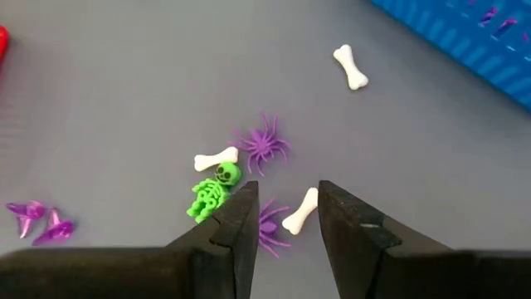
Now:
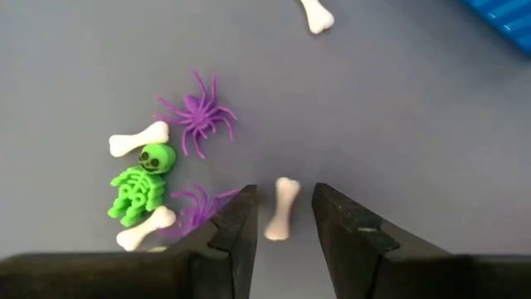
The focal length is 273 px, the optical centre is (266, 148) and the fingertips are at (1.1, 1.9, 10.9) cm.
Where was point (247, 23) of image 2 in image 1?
[303, 81]
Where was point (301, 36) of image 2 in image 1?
[342, 91]
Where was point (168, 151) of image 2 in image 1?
[236, 168]
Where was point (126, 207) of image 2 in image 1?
[201, 208]
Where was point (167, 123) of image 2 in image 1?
[237, 148]
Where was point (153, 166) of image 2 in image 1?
[225, 178]
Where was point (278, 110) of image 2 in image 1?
[322, 144]
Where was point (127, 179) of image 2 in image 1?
[204, 187]
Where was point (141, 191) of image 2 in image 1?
[214, 197]
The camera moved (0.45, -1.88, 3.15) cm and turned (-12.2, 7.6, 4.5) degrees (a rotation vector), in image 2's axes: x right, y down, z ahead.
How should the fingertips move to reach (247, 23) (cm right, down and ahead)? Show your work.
Match in image 1: (303, 81)
Lens distortion: small
Corrected for the turn = (303, 81) rotated by (12.2, -7.6, -4.5) degrees = (260, 14)
Parallax in x = 260 - 247 = 13 px
Pixels from centre = 260 - 266 = -6 px
Depth = (focal length * move right - pixels from centre * move ahead) / parallax = (273 * 0.45 - (-6) * 3.15) / 13 = (122.85 - (-18.9)) / 13 = 141.75 / 13 = 10.9 cm
Right of the camera = (x - centre x) * depth / focal length = (247 - 266) * 10.9 / 273 = -0.8 cm
Down from the camera = (y - centre y) * depth / focal length = (23 - 148) * 10.9 / 273 = -5.0 cm
Offset = (right, down, depth) - fingertips = (-0.8, -5.0, 10.9) - (1.1, 1.9, 10.9) = (-1.9, -6.9, 0.0) cm
Between the fingers? no
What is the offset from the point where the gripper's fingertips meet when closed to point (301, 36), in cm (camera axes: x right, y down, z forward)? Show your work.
Match in image 1: (342, 91)
Lens distortion: small
Corrected for the turn = (342, 91) rotated by (12.2, -7.6, -4.5) degrees = (301, 24)
Parallax in y = 24 - 36 = -12 px
Pixels from centre = 24 - 148 = -124 px
Depth = (focal length * move down - pixels from centre * move ahead) / parallax = (273 * (-1.88) - (-124) * 3.15) / (-12) = (-513.24 - (-390.6)) / (-12) = -122.64 / (-12) = 10.2 cm
Right of the camera = (x - centre x) * depth / focal length = (301 - 266) * 10.2 / 273 = 1.3 cm
Down from the camera = (y - centre y) * depth / focal length = (36 - 148) * 10.2 / 273 = -4.2 cm
Offset = (right, down, depth) - fingertips = (1.3, -4.2, 10.2) - (1.1, 1.9, 10.9) = (0.2, -6.1, -0.7) cm
Between the fingers? no
